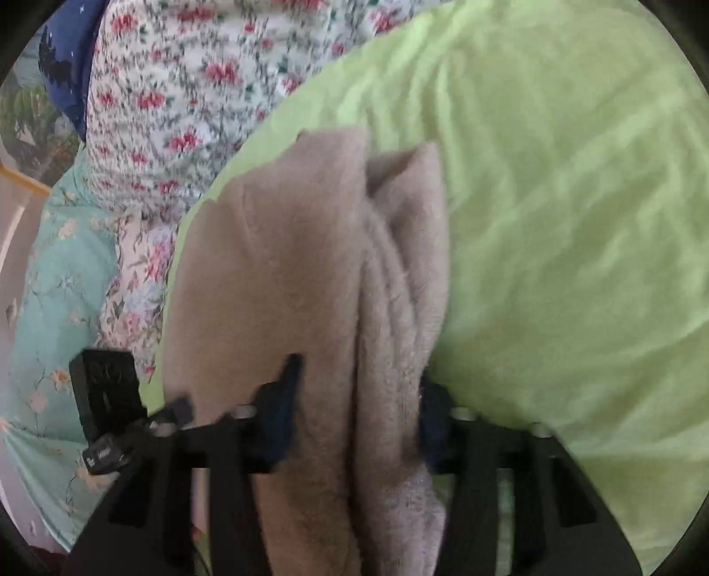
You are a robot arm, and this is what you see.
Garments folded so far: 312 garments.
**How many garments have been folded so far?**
So far, 312 garments have been folded.

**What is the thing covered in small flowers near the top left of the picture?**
floral fabric

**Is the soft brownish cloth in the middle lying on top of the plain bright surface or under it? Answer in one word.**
on

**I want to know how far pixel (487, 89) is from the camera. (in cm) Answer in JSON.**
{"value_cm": 10}

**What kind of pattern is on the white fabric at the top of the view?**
It has small red and pink flowers scattered over a white background.

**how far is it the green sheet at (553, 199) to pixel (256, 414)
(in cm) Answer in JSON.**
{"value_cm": 13}

